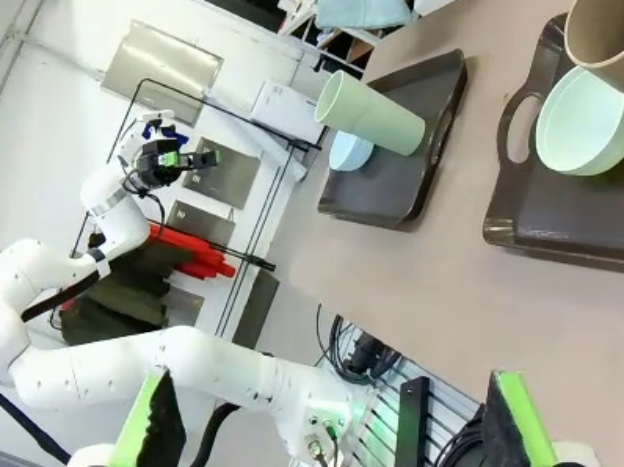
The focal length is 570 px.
the spot at pixel [124, 179] distance to camera: 1.12 m
depth of the spot at pixel [369, 431]: 0.97 m
the spot at pixel [275, 85] camera distance: 4.36 m
the spot at pixel [121, 137] distance from lens: 4.12 m
depth to the spot at pixel [309, 104]: 4.42 m
distance from camera to the spot at pixel [304, 79]: 4.54 m
estimated depth of the spot at pixel [132, 10]: 4.05 m
